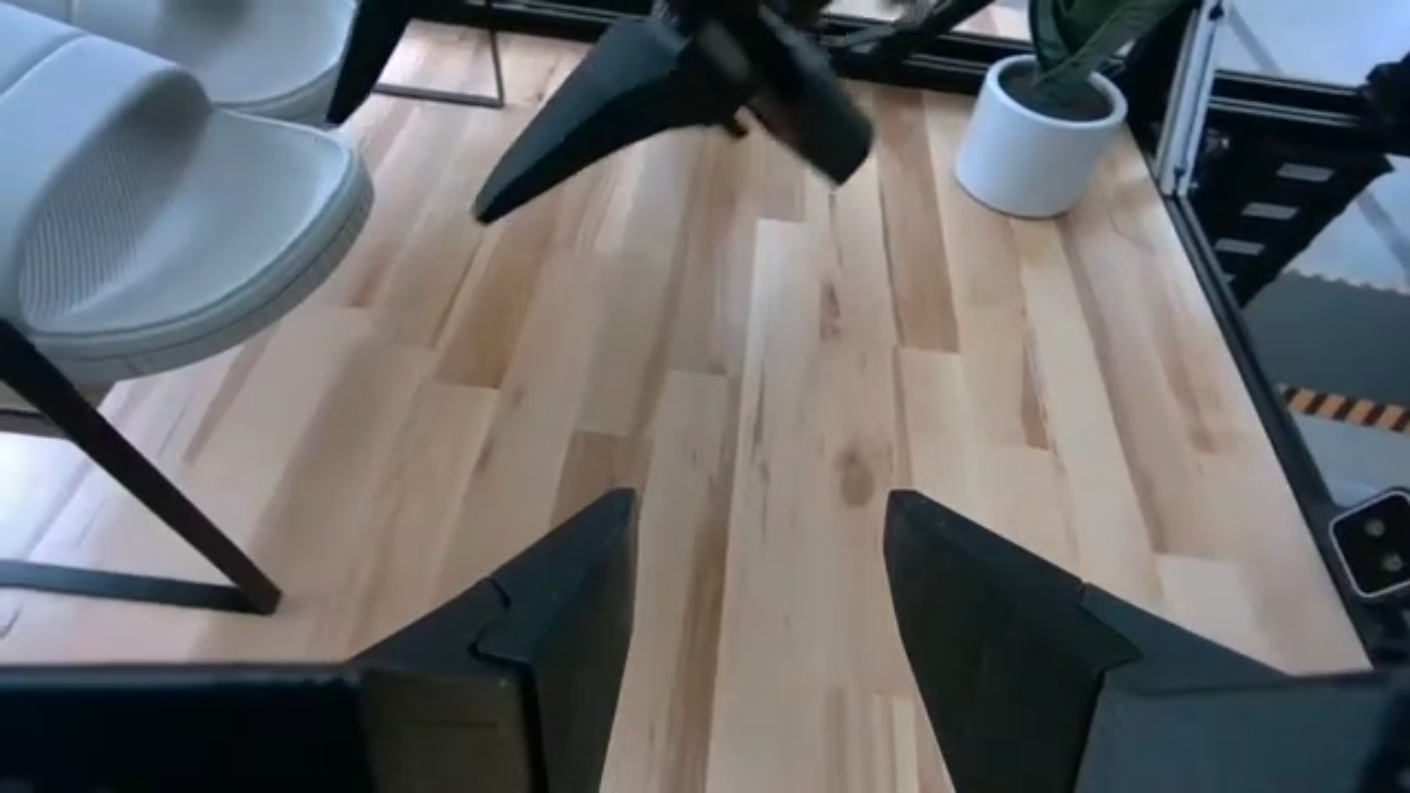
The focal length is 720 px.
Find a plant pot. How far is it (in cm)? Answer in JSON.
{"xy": [1029, 153], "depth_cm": 48.6}
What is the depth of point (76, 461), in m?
0.342
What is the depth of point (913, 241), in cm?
49.9
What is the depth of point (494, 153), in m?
0.513
